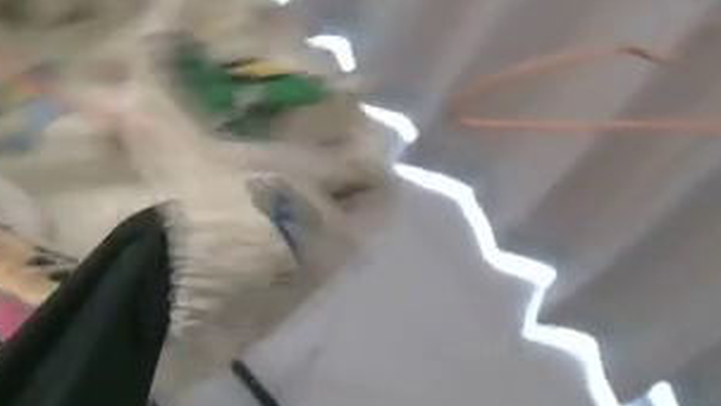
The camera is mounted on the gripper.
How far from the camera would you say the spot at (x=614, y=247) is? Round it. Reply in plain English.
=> Measured from the camera, the spot at (x=614, y=247) is 112 centimetres away.
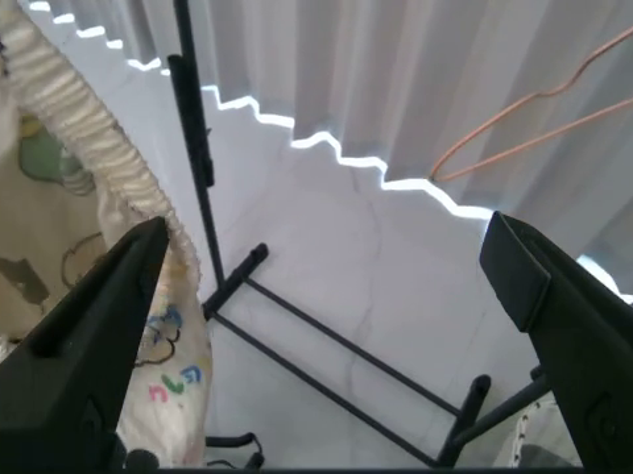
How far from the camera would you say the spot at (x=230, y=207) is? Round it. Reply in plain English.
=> Measured from the camera, the spot at (x=230, y=207) is 137 centimetres away.
